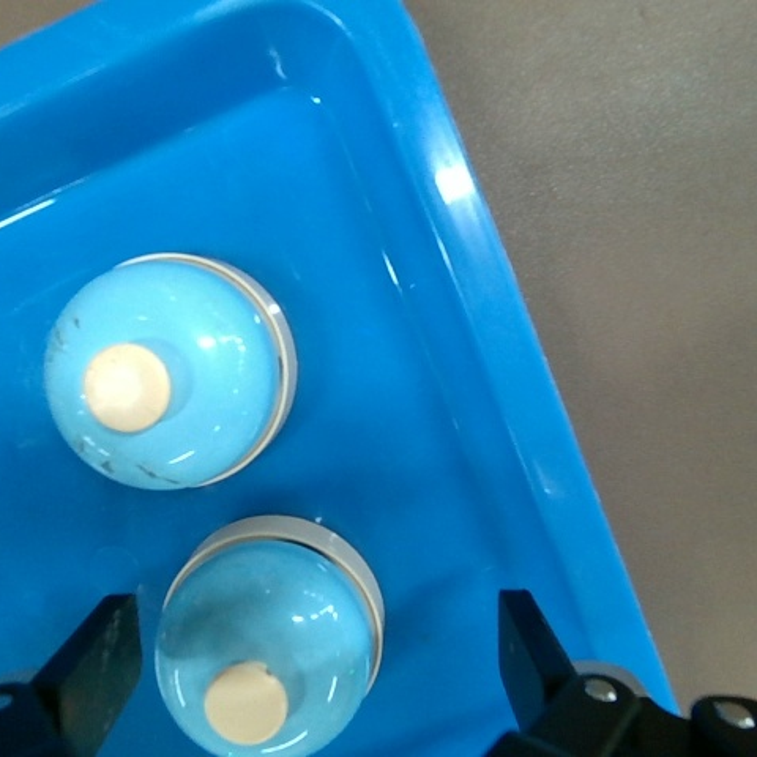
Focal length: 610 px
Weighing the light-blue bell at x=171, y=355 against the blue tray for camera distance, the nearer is the light-blue bell.
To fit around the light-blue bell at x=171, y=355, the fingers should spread 62 millimeters.
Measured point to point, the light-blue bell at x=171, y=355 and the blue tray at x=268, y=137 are 70 millimeters apart.
